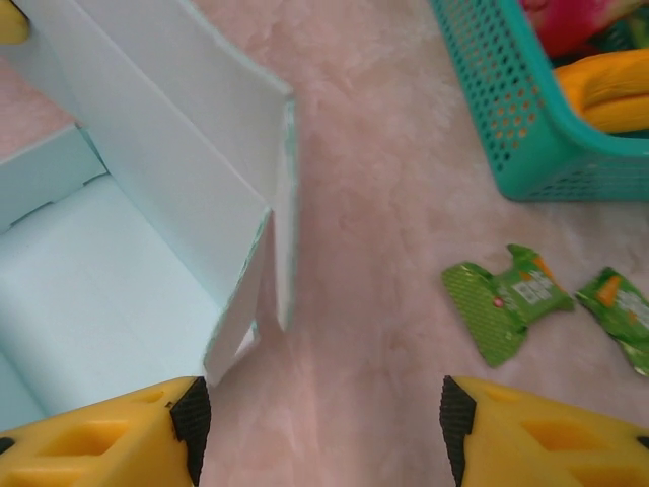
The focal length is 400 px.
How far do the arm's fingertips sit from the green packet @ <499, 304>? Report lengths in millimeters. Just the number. 202
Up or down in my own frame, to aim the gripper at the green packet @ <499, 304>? down
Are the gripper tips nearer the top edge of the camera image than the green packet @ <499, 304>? No.
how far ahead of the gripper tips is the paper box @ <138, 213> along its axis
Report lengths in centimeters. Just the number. 16.8
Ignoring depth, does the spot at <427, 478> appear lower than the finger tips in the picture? Yes.
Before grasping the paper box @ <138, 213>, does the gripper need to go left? Yes.
